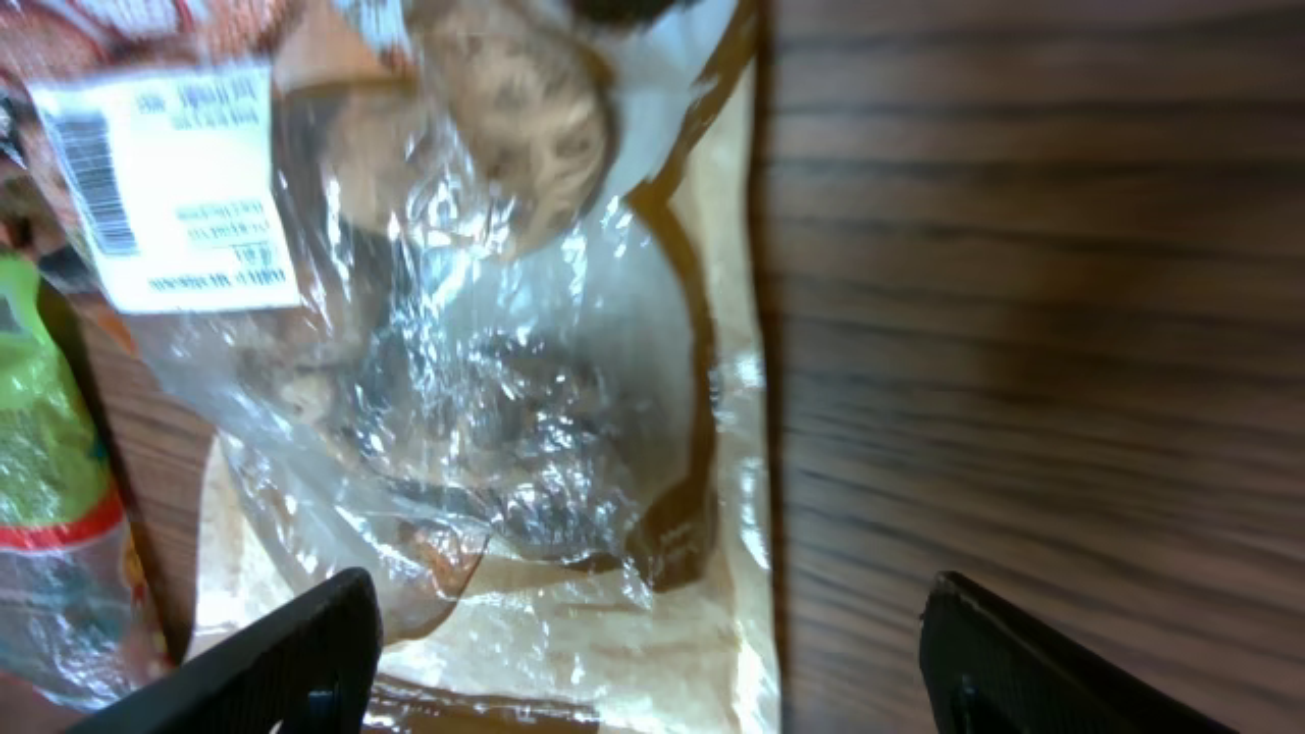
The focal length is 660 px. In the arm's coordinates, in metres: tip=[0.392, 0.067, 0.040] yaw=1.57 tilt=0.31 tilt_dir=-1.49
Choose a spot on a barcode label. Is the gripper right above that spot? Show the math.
Barcode label: pixel (166, 151)
Spot straight below the gripper: (713, 449)
Error right in the image ≈ -0.088 m
Error up in the image ≈ 0.057 m
Image right, in the arm's axes = (cos(yaw), sin(yaw)) = (cos(1.57), sin(1.57)) = (0.001, 1.000)
Image up, in the arm's axes = (-sin(yaw), cos(yaw)) = (-1.000, 0.001)
Move = error right × image right + error up × image up = -0.088 × (0.001, 1.000) + 0.057 × (-1.000, 0.001) = (-0.057, -0.088) m
New position = tip + move = (0.392, 0.067) + (-0.057, -0.088) = (0.335, -0.021) m
Distance to move = √((-0.057)² + (-0.088)²) = 0.105 m
Lined up (within 0.02 m)? 0.105 ≥ 0.02, so no
